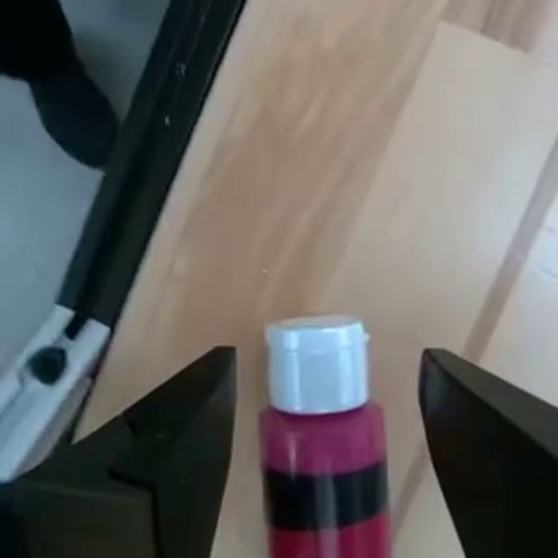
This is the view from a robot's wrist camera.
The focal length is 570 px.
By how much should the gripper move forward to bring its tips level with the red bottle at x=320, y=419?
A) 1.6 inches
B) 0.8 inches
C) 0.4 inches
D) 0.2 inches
B)
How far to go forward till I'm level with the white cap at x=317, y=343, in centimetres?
2.6 centimetres
